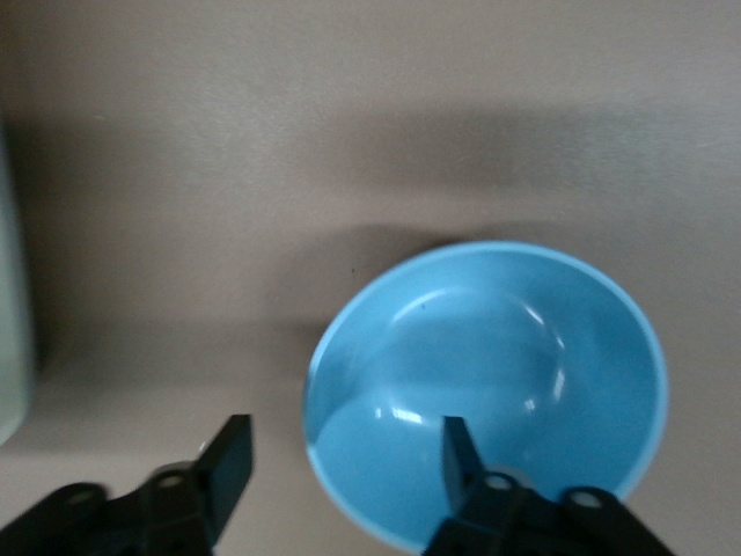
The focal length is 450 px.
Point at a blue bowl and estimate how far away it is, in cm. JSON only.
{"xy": [513, 338], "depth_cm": 20.7}
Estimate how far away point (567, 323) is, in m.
0.196
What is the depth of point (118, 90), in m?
0.181
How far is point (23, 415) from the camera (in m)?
0.196
